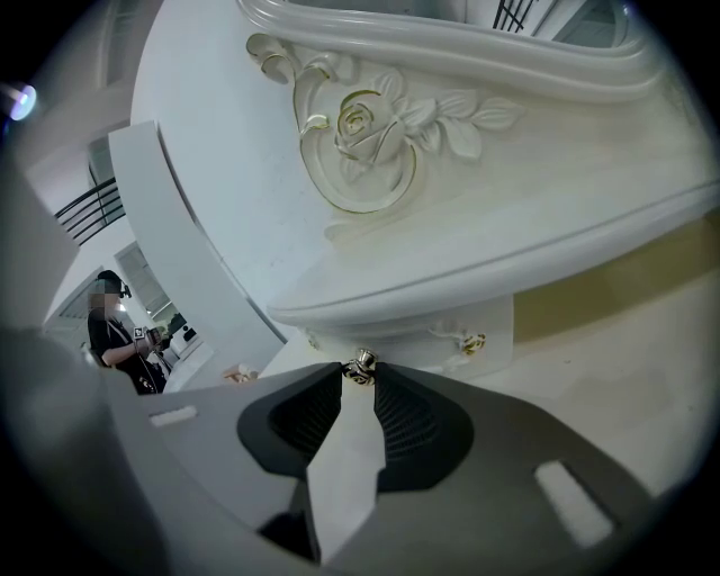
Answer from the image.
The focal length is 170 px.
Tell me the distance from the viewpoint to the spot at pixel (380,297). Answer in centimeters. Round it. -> 7 centimeters
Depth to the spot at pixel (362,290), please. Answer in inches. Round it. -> 3 inches
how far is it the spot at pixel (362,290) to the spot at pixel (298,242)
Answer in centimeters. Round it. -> 33 centimeters
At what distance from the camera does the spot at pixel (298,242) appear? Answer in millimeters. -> 363 millimeters
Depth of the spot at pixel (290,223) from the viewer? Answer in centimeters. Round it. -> 34 centimeters
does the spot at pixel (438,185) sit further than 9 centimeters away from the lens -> yep
